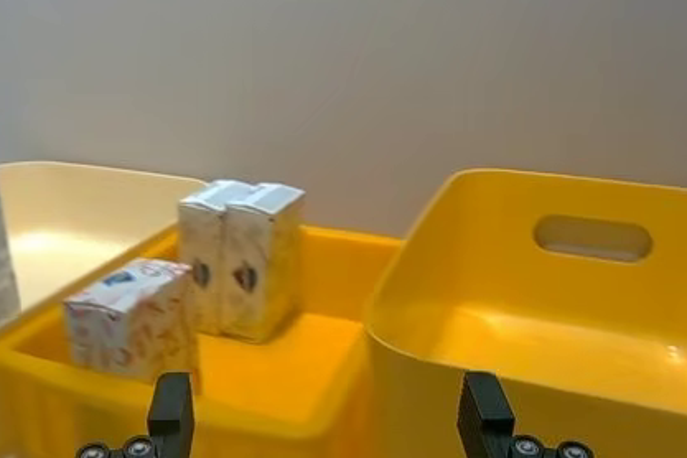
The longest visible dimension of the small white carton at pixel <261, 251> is 11.0 cm.
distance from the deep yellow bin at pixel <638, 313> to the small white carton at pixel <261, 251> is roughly 28.2 cm
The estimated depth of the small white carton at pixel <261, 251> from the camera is 43.4 cm.
